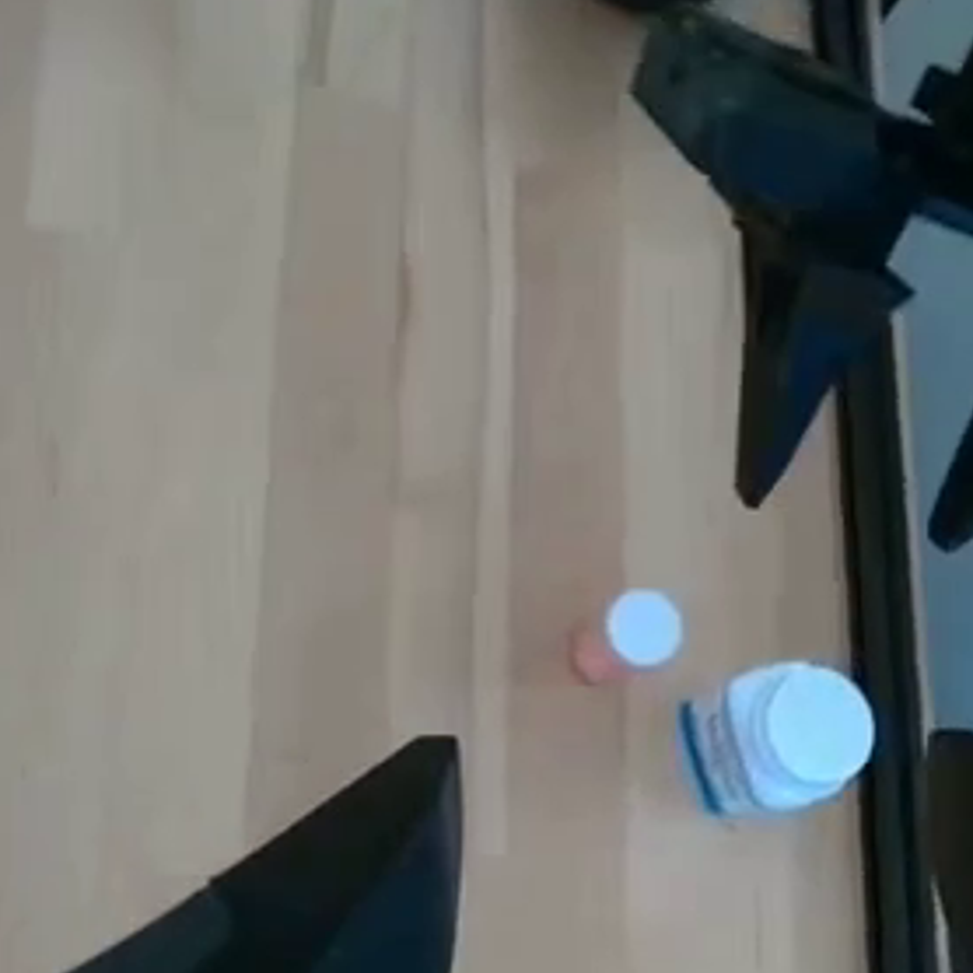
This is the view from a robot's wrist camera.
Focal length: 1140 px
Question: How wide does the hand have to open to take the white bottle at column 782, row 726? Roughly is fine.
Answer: 47 mm

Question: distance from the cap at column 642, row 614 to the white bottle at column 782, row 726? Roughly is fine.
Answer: 61 mm

